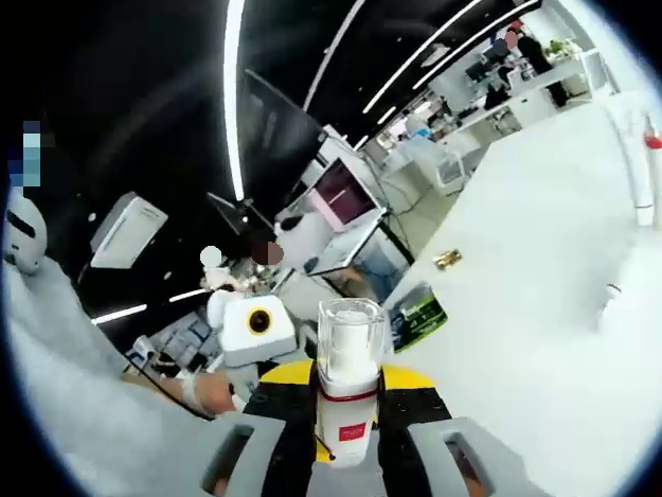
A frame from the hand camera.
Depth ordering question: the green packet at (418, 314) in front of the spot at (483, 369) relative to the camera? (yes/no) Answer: no
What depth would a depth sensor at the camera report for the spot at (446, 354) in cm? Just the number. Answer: 26.9
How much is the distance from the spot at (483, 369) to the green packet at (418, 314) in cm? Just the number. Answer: 19.5
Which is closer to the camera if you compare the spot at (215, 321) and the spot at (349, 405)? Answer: spot at (349, 405)
